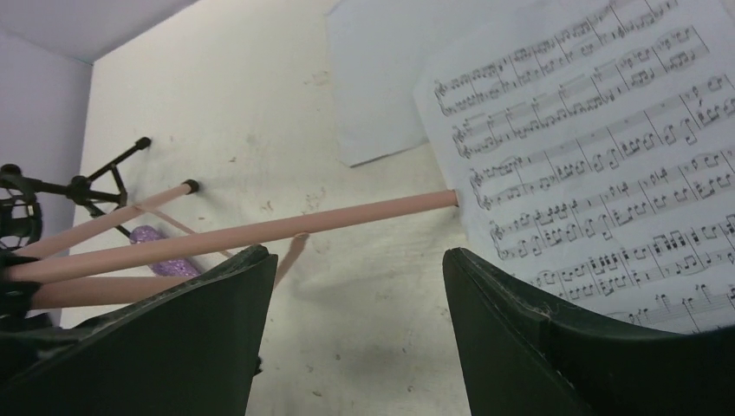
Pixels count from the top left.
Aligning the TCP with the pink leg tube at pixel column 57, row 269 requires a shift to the left.
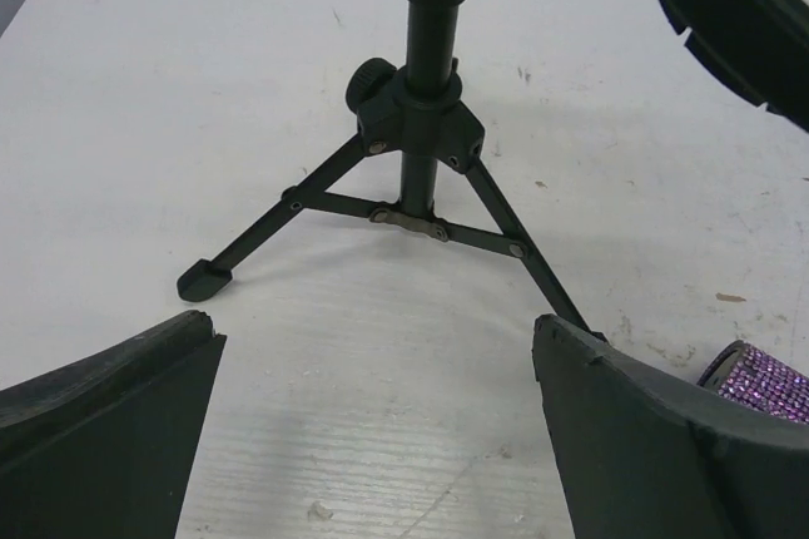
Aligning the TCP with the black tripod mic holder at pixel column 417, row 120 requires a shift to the right.
